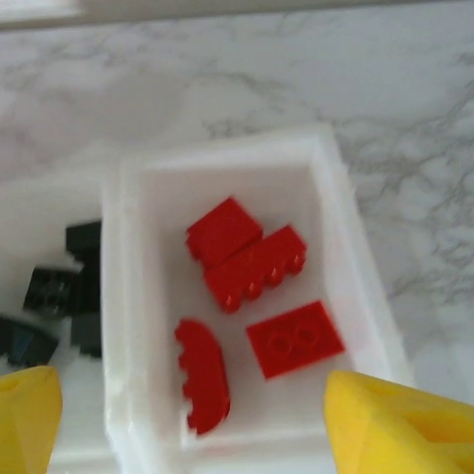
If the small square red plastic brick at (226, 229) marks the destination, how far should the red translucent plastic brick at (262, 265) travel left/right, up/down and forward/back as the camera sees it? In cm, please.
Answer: 2.1 left, 2.2 up, 1.1 forward
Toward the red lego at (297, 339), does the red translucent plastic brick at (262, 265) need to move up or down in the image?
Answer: down
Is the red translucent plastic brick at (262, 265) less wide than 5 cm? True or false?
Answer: true
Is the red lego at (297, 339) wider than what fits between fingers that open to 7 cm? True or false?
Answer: false
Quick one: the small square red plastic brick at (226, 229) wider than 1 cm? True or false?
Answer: true
